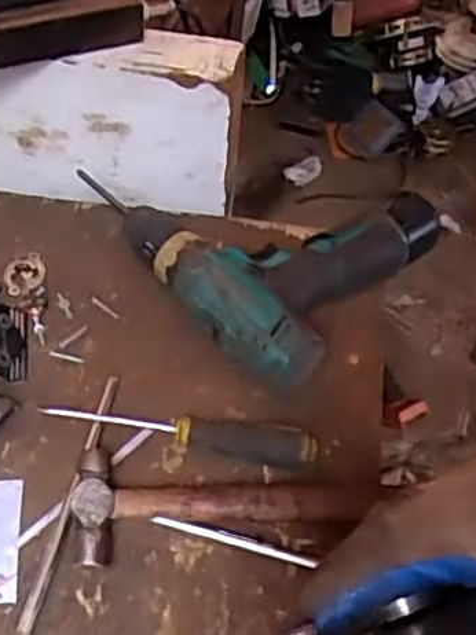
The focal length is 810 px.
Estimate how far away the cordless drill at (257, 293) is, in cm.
64.3
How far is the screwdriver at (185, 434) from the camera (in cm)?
56.1
